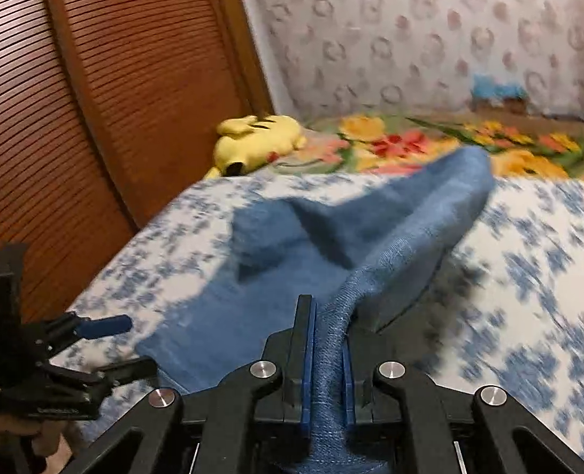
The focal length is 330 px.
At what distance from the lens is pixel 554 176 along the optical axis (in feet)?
2.645

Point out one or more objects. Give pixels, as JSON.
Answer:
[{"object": "slatted wooden wardrobe", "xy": [34, 99]}, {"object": "jeans", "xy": [328, 243]}]

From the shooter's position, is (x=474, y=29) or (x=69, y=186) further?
(x=474, y=29)

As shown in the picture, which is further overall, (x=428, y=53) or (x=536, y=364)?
(x=428, y=53)

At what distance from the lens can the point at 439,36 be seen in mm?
1566

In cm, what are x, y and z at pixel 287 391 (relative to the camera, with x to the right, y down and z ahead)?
(-0.2, 3.7, 7.6)

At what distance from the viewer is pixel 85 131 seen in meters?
0.813

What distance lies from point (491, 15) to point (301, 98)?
141.1 centimetres

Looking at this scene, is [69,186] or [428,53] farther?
[428,53]

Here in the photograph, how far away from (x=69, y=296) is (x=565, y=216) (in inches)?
43.15

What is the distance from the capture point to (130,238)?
0.995 metres

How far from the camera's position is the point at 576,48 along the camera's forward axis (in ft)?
3.735

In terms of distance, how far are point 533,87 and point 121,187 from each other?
2.092 metres

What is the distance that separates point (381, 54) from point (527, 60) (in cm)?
90.3

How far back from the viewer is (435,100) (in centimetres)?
182.8

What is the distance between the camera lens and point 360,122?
145.5 centimetres

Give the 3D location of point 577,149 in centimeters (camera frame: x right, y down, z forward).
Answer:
(102.0, -31.0, 86.8)

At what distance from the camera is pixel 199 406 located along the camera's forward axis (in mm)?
71
